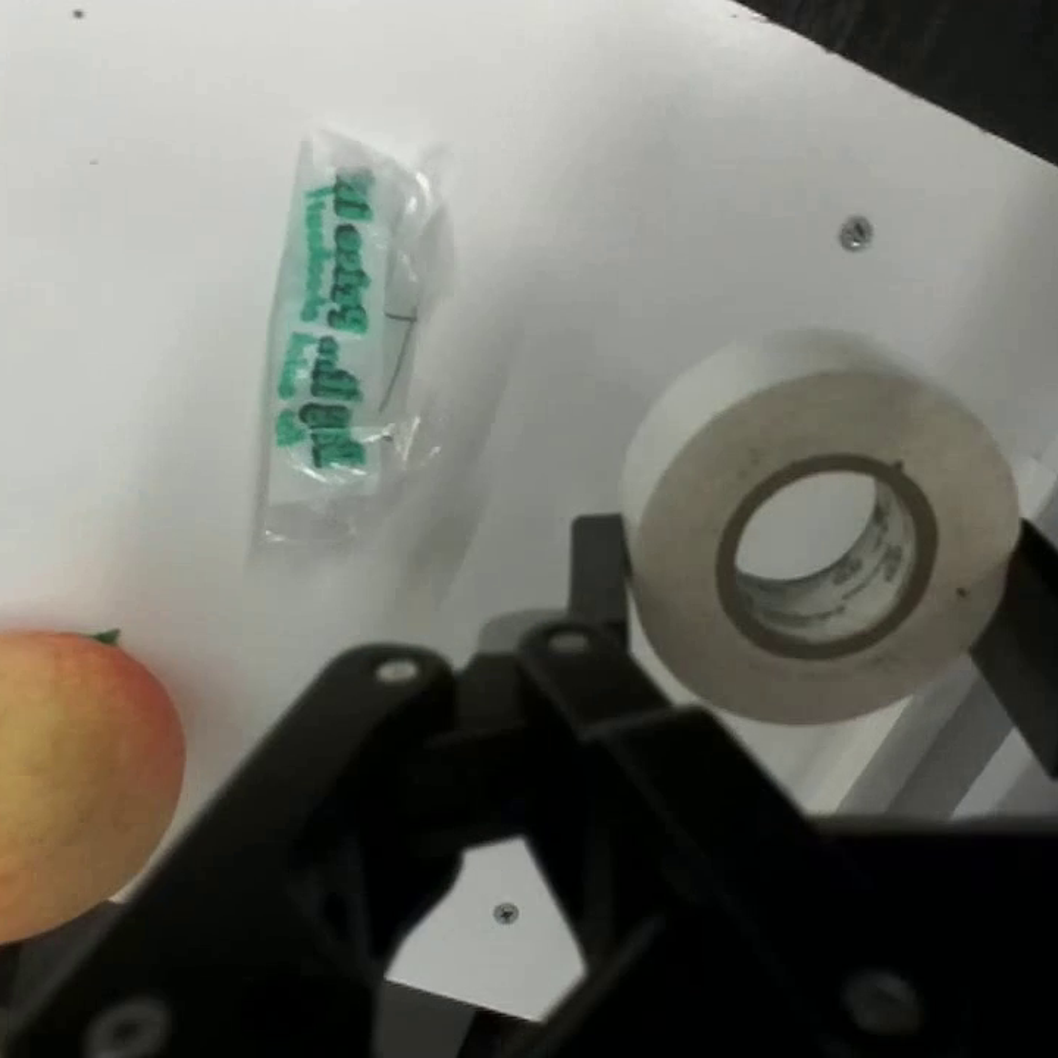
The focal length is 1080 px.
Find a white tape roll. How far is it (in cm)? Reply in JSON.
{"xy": [669, 443], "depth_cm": 15.5}
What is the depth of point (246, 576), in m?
0.28
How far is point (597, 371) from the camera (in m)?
0.27
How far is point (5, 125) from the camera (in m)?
0.24
